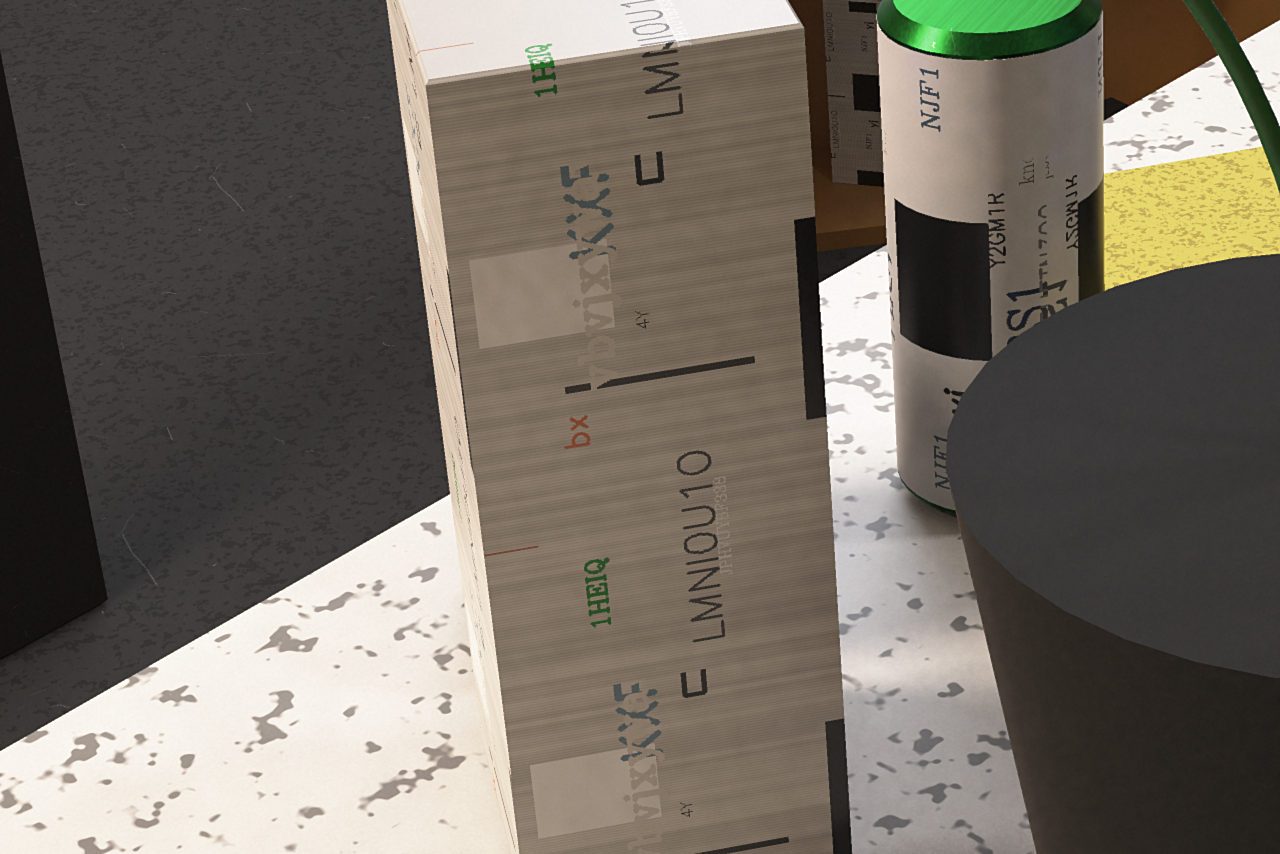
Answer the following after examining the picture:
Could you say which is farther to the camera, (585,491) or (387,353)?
(387,353)

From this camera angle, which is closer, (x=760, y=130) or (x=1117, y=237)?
(x=760, y=130)

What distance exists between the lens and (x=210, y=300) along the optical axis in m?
2.600

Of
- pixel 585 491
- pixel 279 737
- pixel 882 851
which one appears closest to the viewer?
pixel 585 491

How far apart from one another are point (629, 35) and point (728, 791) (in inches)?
6.76

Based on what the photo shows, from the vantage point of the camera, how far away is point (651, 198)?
614mm

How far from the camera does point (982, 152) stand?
761mm

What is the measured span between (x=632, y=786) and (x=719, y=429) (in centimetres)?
8.6

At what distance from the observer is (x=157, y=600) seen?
87.84 inches

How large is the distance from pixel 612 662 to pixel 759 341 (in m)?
0.077

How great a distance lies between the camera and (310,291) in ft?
8.528

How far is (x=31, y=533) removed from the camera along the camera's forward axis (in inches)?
85.14

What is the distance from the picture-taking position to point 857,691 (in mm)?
762

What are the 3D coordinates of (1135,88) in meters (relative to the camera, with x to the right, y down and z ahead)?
(0.413, -0.282, 2.718)

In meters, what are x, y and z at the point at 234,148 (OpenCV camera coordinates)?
(-0.353, -0.242, 2.838)

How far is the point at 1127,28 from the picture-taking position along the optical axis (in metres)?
2.690

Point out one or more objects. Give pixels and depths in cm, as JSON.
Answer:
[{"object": "can", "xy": [983, 194], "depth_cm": 76.7}]

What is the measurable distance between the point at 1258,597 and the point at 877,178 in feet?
6.912
